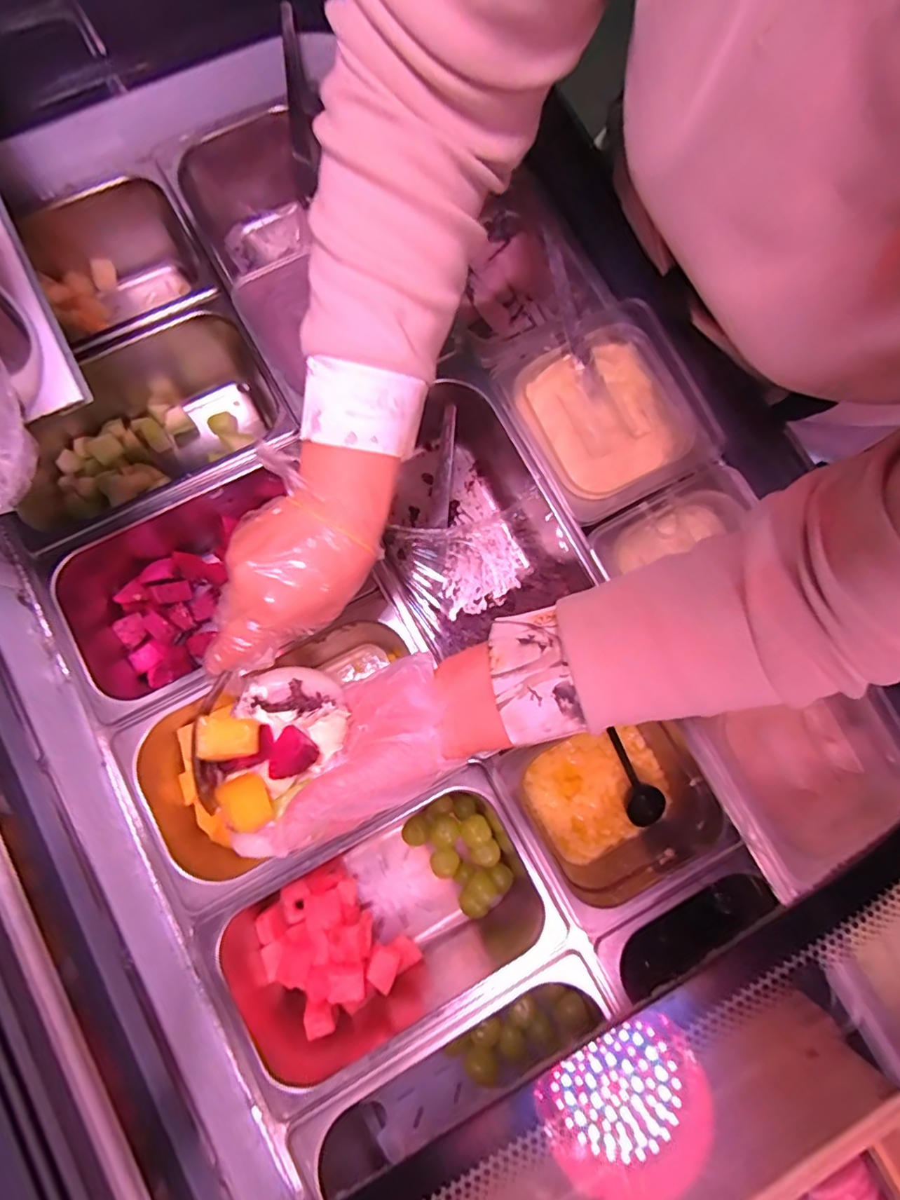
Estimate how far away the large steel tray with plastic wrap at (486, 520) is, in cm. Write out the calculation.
Edges: (432, 388), (555, 603)
Actual size ≈ 24.6 cm
Size in the image = √((555 - 432)² + (603 - 388)²) = 248 px
Focal length ≈ 550 px
Depth = focal length × actual size / size in the image = 550 × 24.6 / 248 = 54.6 cm
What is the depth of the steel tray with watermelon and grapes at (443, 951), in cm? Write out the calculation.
Edges: (255, 1050), (529, 875)
Actual size ≈ 28.6 cm
Size in the image = √((529 - 255)² + (1050 - 875)²) = 325 px
Depth = focal length × actual size / size in the image = 550 × 28.6 / 325 = 48.4 cm
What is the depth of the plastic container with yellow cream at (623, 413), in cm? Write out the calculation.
Edges: (550, 323), (648, 495)
Actual size ≈ 19.4 cm
Size in the image = √((648 - 550)² + (495 - 323)²) = 198 px
Depth = focal length × actual size / size in the image = 550 × 19.4 / 198 = 53.9 cm
